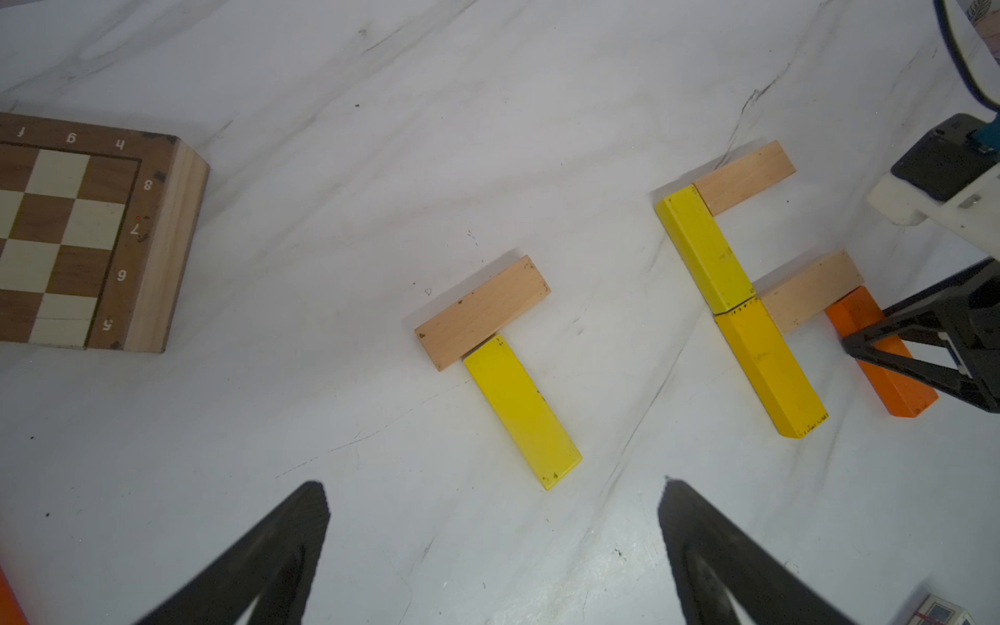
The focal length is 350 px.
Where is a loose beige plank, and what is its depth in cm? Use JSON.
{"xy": [481, 310], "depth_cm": 22.6}
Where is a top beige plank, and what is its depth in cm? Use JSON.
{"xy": [743, 176], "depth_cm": 27.3}
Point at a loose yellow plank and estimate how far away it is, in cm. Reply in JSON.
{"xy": [523, 411], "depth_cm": 21.7}
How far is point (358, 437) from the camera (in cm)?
21.6
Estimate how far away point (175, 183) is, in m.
0.209
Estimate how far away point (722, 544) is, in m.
0.072
